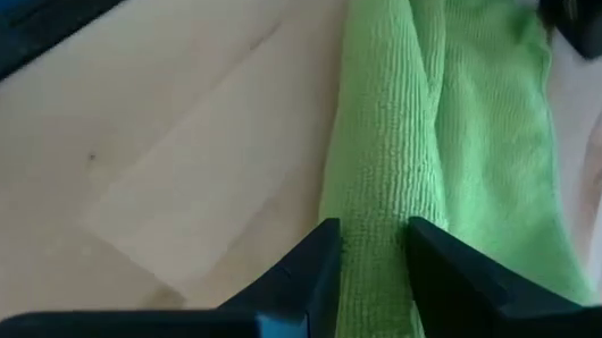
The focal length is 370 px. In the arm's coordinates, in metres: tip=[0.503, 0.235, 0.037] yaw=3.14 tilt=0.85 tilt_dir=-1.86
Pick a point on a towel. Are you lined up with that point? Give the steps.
Towel: at (466, 116)
Going straight down, the gripper lands at: (376, 233)
Gap right in the image ≈ 0.056 m
Gap up in the image ≈ 0.065 m
Image right, in the arm's axes = (cos(yaw), sin(yaw)) = (cos(3.14), sin(3.14)) = (-1.000, 0.002)
Image up, in the arm's axes = (-sin(yaw), cos(yaw)) = (-0.002, -1.000)
Move = gap right · image right + gap up · image up = 0.056 · (-1.000, 0.002) + 0.065 · (-0.002, -1.000) = (-0.056, -0.065) m
New position = tip + move = (0.503, 0.235) + (-0.056, -0.065) = (0.447, 0.170) m
Length of the move = √((-0.056)² + (-0.065)²) = 0.086 m
Lined up (within 0.02 m)? 0.086 ≥ 0.02, so no
